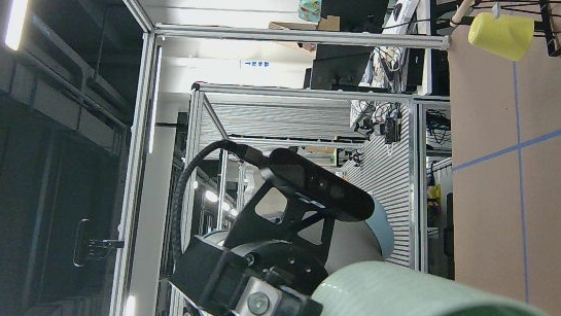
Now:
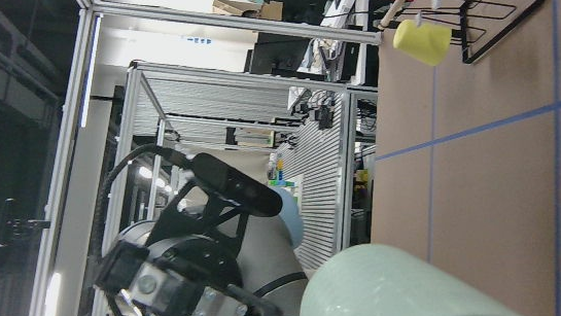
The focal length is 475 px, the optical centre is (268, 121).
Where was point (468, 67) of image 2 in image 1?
[556, 60]
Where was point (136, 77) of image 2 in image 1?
[199, 100]
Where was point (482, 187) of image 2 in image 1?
out of view
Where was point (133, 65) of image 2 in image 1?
[195, 87]
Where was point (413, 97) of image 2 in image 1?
[491, 99]
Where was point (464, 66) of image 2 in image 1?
[551, 59]
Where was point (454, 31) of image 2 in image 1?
[536, 22]
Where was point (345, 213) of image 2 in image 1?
[421, 231]
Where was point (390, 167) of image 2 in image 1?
[471, 176]
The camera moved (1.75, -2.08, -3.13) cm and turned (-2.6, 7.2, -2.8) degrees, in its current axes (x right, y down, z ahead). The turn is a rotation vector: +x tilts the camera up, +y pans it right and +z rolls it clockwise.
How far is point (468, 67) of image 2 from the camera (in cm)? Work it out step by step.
In image 1: (556, 60)
Lens distortion: small
Without the rotation = (556, 60) rotated by (2.6, -7.2, 2.8) degrees = (484, 55)
Shift in x = 484 - 468 = 16 px
Pixels from centre = 484 - 268 = 216 px
Depth = (focal length * move right - pixels from centre * move ahead) / shift = (475 * 1.75 - 216 * (-3.13)) / 16 = (831.25 - (-676.08)) / 16 = 1507.33 / 16 = 94.2 cm
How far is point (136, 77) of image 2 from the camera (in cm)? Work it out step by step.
In image 1: (199, 100)
Lens distortion: small
Without the rotation = (199, 100) rotated by (2.6, -7.2, 2.8) degrees = (138, 73)
Shift in y = 73 - 77 = -4 px, too small to triangulate
Depth by eye ≈ 205.7 cm
